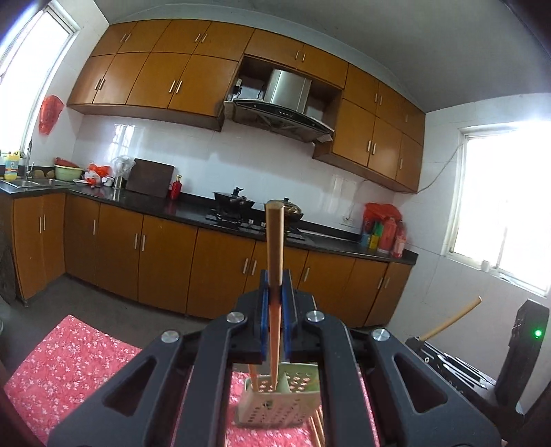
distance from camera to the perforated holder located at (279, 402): 23 cm
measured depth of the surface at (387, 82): 159 cm
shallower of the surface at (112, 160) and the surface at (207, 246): The surface at (207, 246)
